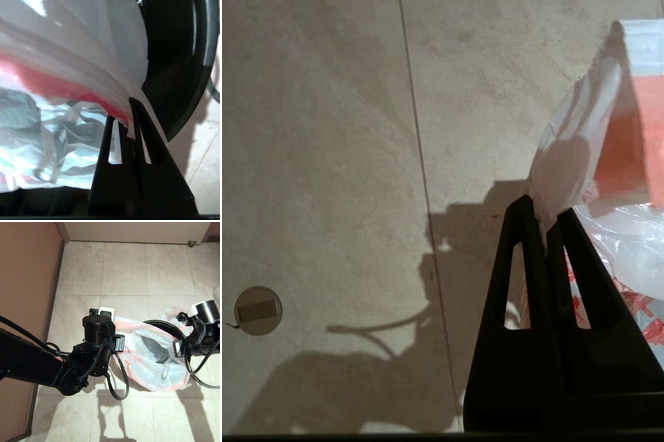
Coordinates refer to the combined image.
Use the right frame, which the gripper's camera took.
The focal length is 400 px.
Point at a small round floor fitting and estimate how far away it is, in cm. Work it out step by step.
Location: (258, 310)
Edges: (257, 285), (257, 335)
Size in pixels = 335 - 285 = 50 px
Actual size: about 6.0 cm
Distance = focal length * actual size / size in pixels = 400 * 6.0 / 50 = 48.0 cm
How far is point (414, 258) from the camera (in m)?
0.469
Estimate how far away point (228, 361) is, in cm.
47.5
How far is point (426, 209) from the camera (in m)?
0.470
